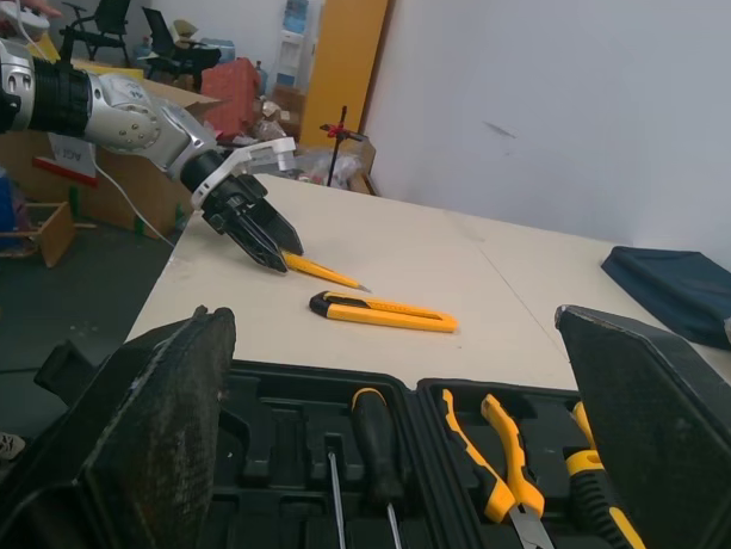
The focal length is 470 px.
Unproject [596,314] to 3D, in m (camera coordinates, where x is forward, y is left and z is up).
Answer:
(0.088, -0.044, -0.008)

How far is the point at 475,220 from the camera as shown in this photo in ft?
2.625

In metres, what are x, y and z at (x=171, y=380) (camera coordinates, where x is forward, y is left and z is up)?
(0.067, 0.028, -0.015)

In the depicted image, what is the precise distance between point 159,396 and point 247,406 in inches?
8.79

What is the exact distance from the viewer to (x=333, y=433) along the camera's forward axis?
0.886 feet

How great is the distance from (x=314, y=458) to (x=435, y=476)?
67mm

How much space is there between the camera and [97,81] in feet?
1.280

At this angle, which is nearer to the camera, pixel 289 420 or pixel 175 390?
pixel 175 390

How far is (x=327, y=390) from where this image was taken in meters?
0.305

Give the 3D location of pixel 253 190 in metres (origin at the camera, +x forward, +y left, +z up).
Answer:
(0.468, 0.113, 0.085)

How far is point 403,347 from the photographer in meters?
0.406

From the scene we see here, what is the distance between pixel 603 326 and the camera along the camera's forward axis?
8.1 cm

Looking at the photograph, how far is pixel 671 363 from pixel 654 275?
26.75 inches

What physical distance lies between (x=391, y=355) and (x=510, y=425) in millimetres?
119

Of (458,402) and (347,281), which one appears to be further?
(347,281)

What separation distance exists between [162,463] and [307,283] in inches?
15.77

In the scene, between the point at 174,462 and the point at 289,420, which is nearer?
the point at 174,462

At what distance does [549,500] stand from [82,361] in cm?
27.2

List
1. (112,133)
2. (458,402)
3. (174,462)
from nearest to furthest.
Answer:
(174,462), (458,402), (112,133)

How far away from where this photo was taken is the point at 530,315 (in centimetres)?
52.2

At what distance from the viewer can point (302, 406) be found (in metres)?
0.299

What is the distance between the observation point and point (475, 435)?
29.6 centimetres

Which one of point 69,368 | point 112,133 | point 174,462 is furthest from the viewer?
point 112,133
